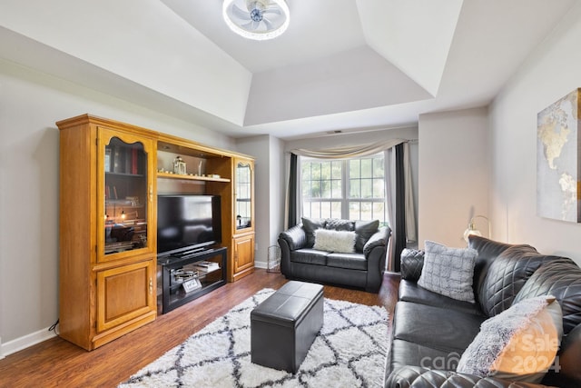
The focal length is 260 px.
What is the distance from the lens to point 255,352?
192 centimetres

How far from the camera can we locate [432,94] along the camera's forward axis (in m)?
2.82

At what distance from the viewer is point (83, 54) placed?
2.05 m

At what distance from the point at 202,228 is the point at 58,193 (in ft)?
5.26

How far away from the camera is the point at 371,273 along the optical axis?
11.1ft

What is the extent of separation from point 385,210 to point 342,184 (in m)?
0.87

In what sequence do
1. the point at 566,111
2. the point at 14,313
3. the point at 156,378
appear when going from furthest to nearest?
the point at 14,313
the point at 156,378
the point at 566,111

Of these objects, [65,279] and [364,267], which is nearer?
[65,279]

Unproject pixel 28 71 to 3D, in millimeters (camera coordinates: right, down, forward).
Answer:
(-2269, -1062, 2246)

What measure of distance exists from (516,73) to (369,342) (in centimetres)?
267

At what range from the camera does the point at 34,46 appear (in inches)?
75.0

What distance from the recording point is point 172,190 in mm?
3572

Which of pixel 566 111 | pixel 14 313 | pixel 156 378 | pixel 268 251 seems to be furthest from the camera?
pixel 268 251

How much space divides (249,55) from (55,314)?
3312mm

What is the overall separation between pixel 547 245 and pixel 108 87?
398 centimetres

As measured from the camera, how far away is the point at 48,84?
2.36 meters

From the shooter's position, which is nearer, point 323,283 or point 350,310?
point 350,310

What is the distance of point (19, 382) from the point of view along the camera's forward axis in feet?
5.91

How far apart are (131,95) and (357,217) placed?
378 cm

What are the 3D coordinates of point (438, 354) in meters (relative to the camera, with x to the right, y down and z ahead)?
(0.78, 0.84, 1.36)

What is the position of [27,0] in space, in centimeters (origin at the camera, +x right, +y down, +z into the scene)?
(-173, -127, 171)

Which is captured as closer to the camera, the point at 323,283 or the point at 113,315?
the point at 113,315

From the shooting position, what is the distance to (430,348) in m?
1.42
